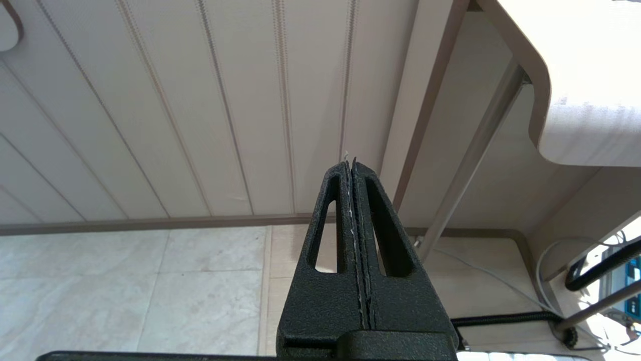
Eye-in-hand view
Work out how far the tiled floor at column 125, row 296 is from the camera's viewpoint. Approx. 89.0 cm.
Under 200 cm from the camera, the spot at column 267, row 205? Yes.
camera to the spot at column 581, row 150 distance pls Approx. 25.7 cm.
